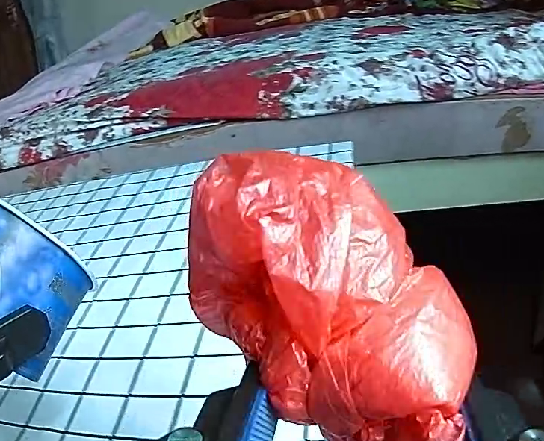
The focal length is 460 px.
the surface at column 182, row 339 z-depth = 13.7 in
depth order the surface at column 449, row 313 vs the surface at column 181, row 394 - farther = the surface at column 181, row 394
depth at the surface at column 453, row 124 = 25.8 in
